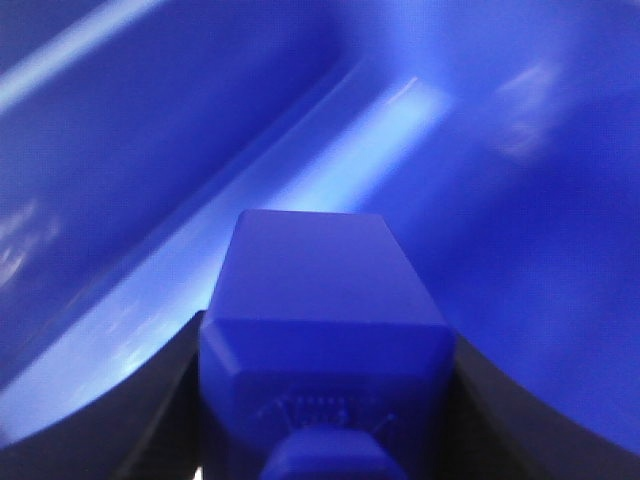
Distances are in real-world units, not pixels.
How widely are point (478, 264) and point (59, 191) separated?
29.4 cm

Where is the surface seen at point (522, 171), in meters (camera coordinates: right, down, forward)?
(0.169, -0.045, 0.415)

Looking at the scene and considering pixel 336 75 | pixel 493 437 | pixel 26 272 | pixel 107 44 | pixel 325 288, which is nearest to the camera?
pixel 493 437

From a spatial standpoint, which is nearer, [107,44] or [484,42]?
[107,44]

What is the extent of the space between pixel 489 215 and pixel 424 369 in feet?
1.084

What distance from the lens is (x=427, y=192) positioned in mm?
413

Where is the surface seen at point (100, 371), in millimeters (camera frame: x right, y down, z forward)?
(-153, 102, 348)

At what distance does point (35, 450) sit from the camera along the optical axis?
0.066 m

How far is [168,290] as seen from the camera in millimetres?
377

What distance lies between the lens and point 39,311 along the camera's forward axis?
355 mm

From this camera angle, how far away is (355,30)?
44.9 centimetres

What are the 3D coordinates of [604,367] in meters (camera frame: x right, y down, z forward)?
(0.179, 0.089, 0.314)

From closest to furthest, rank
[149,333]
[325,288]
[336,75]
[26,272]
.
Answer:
1. [325,288]
2. [26,272]
3. [149,333]
4. [336,75]

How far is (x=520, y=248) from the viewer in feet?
1.235

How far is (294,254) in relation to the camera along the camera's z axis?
0.120 metres

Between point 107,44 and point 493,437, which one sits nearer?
point 493,437

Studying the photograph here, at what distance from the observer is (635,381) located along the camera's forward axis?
0.287 m

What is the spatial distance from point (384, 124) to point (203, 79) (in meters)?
0.175

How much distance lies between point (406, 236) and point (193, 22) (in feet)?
0.714

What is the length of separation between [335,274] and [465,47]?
329 millimetres

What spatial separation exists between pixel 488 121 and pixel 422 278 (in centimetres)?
15.0

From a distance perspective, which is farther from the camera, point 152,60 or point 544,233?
point 544,233

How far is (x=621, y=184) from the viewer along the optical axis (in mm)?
366
